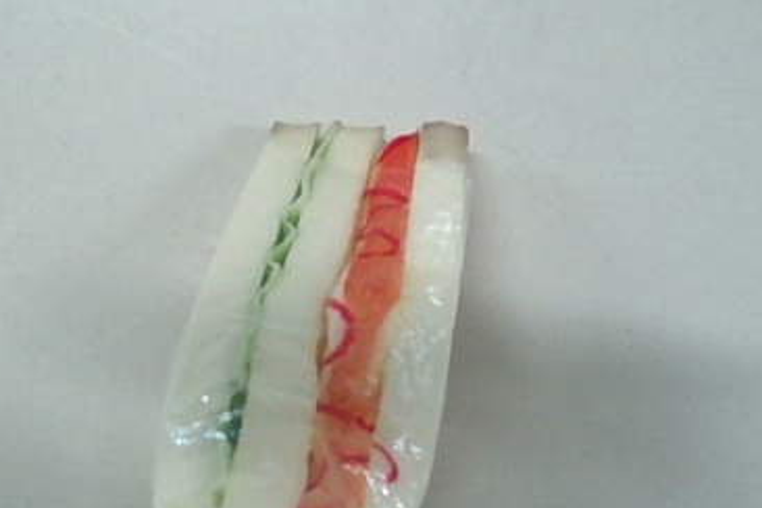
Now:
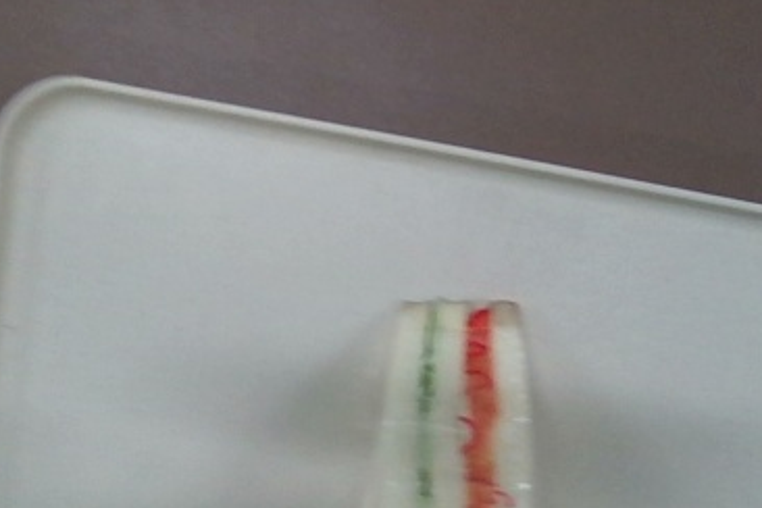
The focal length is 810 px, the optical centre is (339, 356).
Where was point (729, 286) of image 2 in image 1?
out of view
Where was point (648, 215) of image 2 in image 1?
out of view
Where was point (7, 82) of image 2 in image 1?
out of view
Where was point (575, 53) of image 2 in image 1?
out of view
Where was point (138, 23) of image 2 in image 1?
out of view
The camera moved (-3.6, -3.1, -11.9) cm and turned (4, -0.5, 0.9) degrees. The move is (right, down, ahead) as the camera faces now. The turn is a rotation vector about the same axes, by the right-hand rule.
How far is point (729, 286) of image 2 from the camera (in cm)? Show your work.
Same point in image 1: out of view, so can't triangulate
Depth by eye ~ 32.0 cm
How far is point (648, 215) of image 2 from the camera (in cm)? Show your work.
Same point in image 1: out of view, so can't triangulate
Depth by eye ~ 31.7 cm
